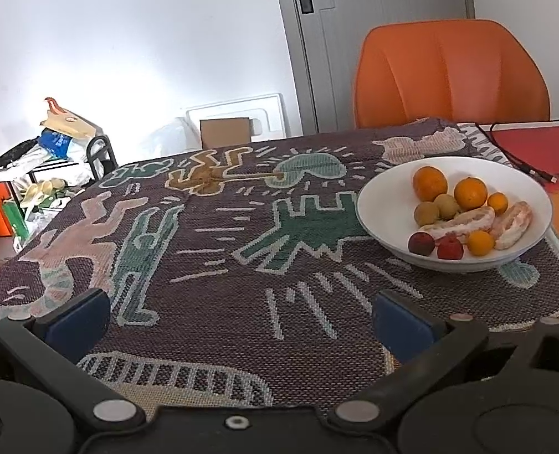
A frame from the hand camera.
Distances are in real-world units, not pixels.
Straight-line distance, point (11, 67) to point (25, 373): 245.6 cm.
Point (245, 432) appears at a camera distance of 5.5 cm.
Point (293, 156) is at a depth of 64.8 cm.
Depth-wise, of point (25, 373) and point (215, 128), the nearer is point (25, 373).
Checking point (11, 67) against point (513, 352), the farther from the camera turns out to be point (11, 67).
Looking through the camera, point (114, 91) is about 189.5 cm away.
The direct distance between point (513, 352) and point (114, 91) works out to 214.1 cm.
